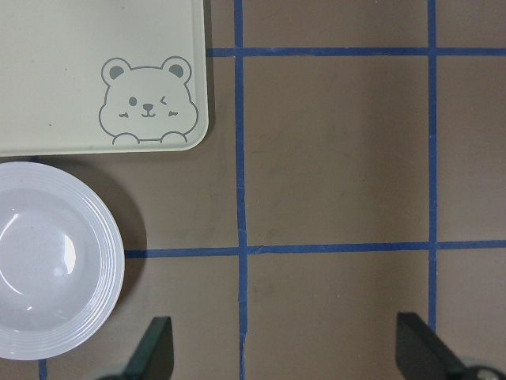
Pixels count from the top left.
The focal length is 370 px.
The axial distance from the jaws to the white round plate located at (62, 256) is 271mm.
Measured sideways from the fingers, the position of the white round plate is 242mm left.
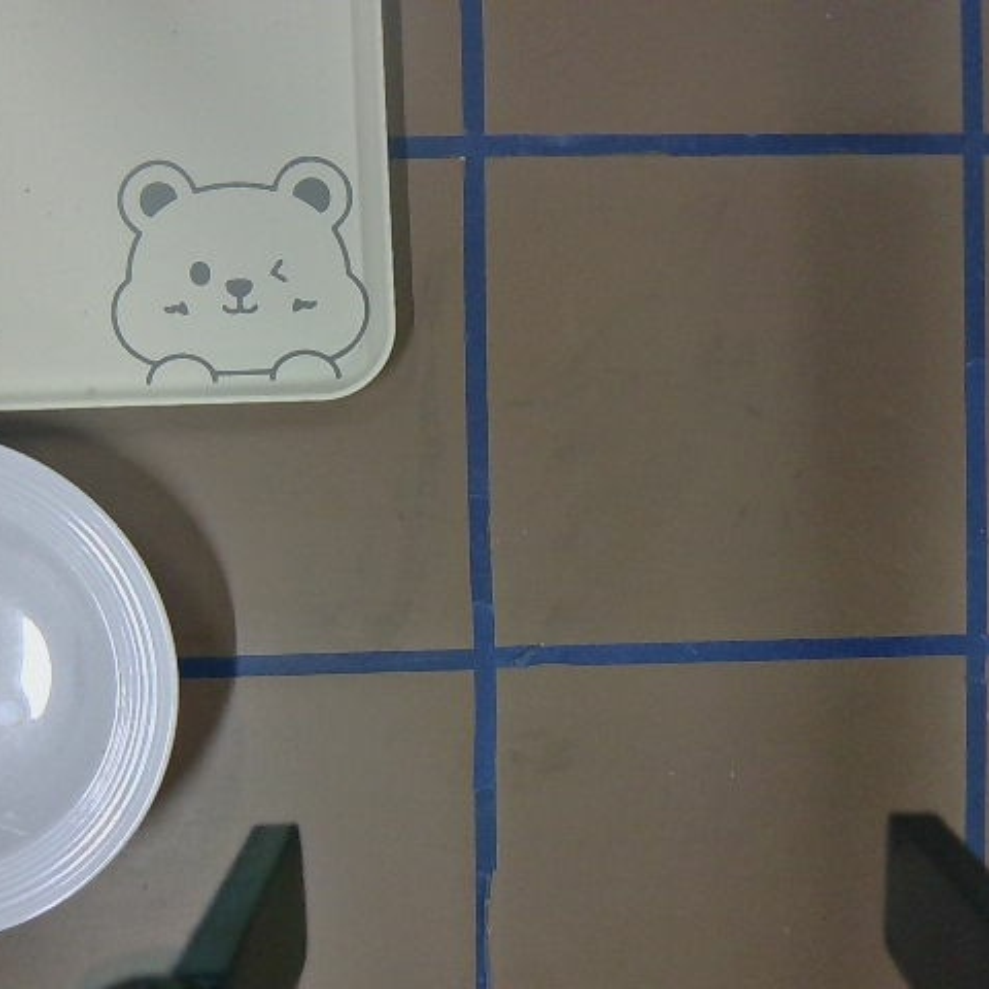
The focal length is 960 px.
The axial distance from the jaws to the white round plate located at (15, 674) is 273mm.
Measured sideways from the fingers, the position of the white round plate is 243mm left.
